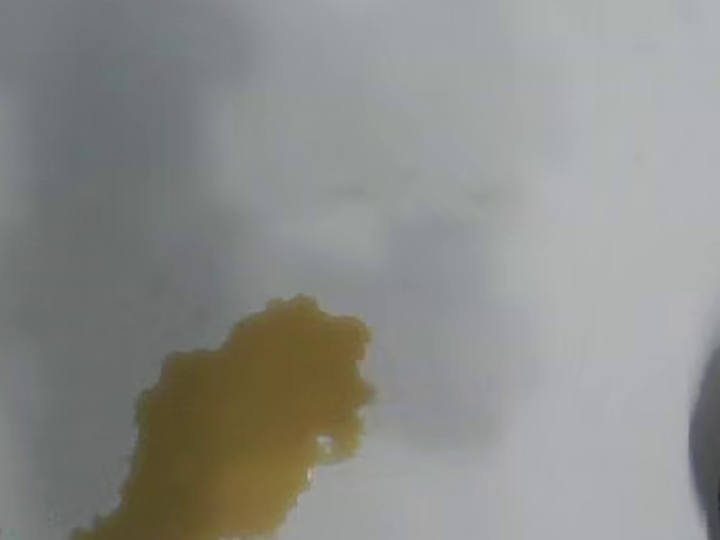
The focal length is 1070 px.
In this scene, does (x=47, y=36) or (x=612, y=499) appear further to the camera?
(x=47, y=36)

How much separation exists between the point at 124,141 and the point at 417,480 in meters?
0.134

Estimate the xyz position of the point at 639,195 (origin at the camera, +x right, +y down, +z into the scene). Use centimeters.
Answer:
(7.2, -1.9, 27.6)

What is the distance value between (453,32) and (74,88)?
0.119 meters

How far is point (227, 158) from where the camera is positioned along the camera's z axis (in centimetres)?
31.7

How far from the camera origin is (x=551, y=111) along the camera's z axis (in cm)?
28.5

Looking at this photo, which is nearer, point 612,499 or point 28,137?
point 612,499

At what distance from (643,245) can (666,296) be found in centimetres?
1.4

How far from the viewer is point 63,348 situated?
1.070 feet

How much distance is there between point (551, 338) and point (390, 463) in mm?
57

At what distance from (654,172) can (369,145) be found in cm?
7.8

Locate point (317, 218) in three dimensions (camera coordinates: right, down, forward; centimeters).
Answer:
(-1.2, -1.5, 30.7)

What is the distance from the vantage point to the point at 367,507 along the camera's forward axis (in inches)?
11.62

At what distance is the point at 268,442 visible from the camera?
0.305 meters

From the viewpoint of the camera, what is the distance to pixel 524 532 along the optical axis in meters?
0.281

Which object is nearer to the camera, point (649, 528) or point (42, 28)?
point (649, 528)

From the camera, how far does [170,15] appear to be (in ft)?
1.066

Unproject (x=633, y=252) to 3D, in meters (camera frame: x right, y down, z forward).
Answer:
(0.070, -0.005, 0.276)

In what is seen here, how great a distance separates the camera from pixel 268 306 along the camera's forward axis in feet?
1.015

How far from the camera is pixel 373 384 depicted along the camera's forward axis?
0.298 metres

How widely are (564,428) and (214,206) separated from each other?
0.120 m
